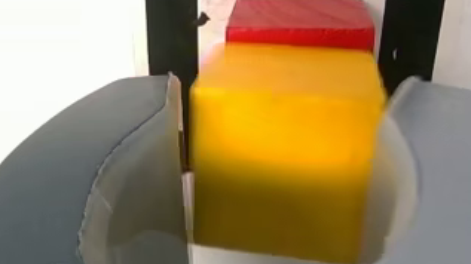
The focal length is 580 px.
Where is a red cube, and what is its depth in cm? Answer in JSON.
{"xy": [299, 21], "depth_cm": 16.3}
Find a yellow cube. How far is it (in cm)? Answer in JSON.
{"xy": [288, 154], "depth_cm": 11.7}
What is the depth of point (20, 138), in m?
0.234
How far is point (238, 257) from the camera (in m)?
0.240
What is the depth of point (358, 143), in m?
0.113
